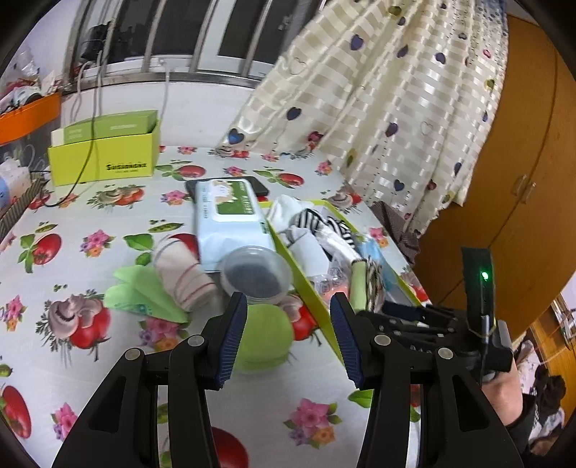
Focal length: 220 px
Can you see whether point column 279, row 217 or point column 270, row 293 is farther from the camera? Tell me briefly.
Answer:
Point column 279, row 217, I'd say.
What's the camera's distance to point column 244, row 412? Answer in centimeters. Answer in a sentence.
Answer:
I'd say 15.4 cm.
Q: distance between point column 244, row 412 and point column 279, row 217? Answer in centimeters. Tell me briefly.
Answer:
~27.1 cm
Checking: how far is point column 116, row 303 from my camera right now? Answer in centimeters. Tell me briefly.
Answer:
About 18.5 cm.
